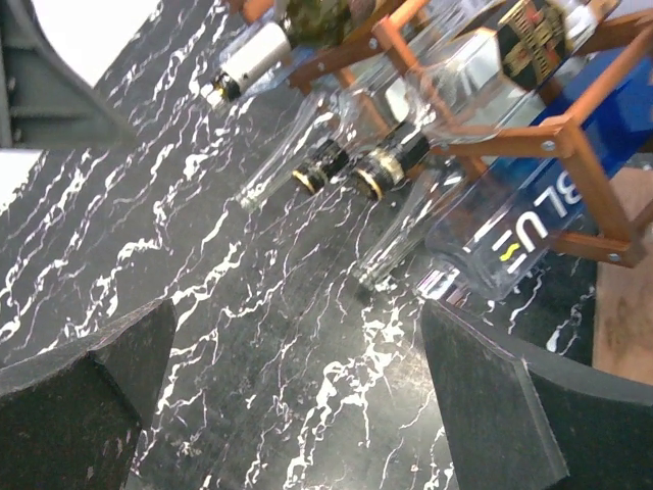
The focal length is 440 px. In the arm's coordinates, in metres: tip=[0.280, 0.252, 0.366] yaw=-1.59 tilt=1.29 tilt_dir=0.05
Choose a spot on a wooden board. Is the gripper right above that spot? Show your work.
Wooden board: at (628, 344)
Where the gripper would land: (374, 398)
Error right in the picture ~ 0.246 m
Error up in the picture ~ 0.040 m
Picture right, in the arm's axes = (cos(yaw), sin(yaw)) = (cos(-1.59), sin(-1.59)) = (-0.019, -1.000)
Picture up, in the arm's axes = (-sin(yaw), cos(yaw)) = (1.000, -0.019)
Move = error right * picture right + error up * picture up = 0.246 * (-0.019, -1.000) + 0.040 * (1.000, -0.019) = (0.035, -0.247) m
Target = tip + move = (0.280, 0.252) + (0.035, -0.247) = (0.315, 0.005) m
Length of the move = sqrt(0.035**2 + (-0.247)**2) = 0.249 m
Lined up (within 0.02 m)? 0.249 >= 0.02, so no
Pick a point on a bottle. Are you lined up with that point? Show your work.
Bottle: at (492, 234)
Where the gripper would land: (374, 398)
Error right in the picture ~ 0.105 m
Error up in the picture ~ 0.095 m
Picture right, in the arm's axes = (cos(yaw), sin(yaw)) = (cos(-1.59), sin(-1.59)) = (-0.019, -1.000)
Picture up, in the arm's axes = (-sin(yaw), cos(yaw)) = (1.000, -0.019)
Move = error right * picture right + error up * picture up = 0.105 * (-0.019, -1.000) + 0.095 * (1.000, -0.019) = (0.093, -0.107) m
Target = tip + move = (0.280, 0.252) + (0.093, -0.107) = (0.373, 0.145) m
Length of the move = sqrt(0.093**2 + (-0.107)**2) = 0.142 m
Lined up (within 0.02 m)? 0.142 >= 0.02, so no
